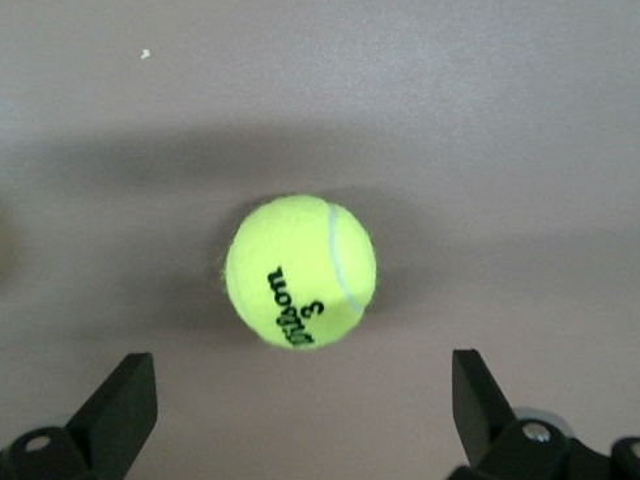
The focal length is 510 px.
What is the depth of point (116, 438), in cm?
12.4
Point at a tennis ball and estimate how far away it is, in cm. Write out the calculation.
Position in the image: (301, 257)
Opposite edges: (266, 340), (334, 204)
Apparent span = sqrt((334 - 266)^2 + (340 - 204)^2) = 152 px
True span ≈ 6.5 cm
Depth = focal length * true span / apparent span = 510 * 6.5 / 152 = 21.8 cm
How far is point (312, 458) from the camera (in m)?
0.276
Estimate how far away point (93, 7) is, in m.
0.241
